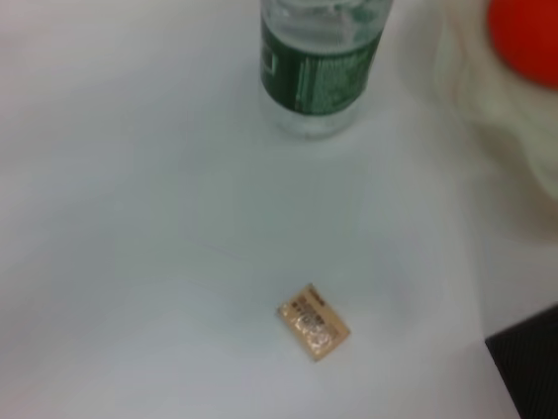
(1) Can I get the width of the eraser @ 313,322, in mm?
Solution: 31 mm
